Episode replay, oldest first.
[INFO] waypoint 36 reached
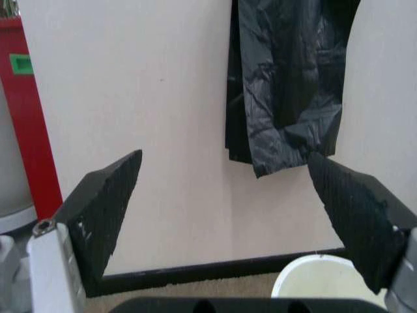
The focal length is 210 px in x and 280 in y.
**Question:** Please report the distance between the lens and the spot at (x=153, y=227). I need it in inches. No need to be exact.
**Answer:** 24

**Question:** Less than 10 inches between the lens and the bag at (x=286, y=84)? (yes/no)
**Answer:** no

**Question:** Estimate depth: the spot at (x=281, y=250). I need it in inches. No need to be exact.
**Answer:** 28

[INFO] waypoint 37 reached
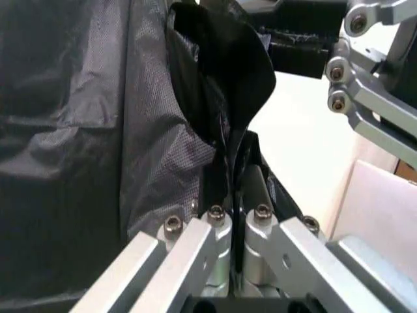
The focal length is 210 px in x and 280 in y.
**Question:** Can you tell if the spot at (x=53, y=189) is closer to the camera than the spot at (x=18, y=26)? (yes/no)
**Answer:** no

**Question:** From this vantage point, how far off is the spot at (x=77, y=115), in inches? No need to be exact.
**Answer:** 7

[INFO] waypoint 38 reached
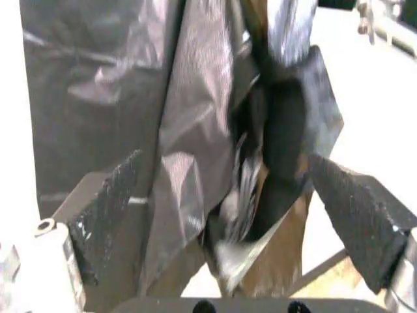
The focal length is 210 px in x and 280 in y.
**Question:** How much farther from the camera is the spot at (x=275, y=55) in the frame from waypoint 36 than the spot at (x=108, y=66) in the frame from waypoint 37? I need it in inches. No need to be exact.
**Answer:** 10

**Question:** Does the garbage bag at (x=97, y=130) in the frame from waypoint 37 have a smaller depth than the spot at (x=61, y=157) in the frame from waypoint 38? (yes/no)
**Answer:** yes

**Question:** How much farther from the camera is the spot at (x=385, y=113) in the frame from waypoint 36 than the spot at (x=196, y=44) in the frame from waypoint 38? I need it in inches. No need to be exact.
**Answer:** 16

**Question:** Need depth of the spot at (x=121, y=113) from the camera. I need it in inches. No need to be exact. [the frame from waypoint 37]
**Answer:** 7

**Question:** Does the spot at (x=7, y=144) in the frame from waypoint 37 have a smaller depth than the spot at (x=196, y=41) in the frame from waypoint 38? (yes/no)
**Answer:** yes

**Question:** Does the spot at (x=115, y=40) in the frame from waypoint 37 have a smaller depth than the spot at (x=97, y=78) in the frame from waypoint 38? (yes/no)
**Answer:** yes

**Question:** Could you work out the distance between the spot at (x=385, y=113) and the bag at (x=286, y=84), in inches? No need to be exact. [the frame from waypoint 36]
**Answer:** 15

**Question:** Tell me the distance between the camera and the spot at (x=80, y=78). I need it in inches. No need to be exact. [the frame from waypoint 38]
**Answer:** 8

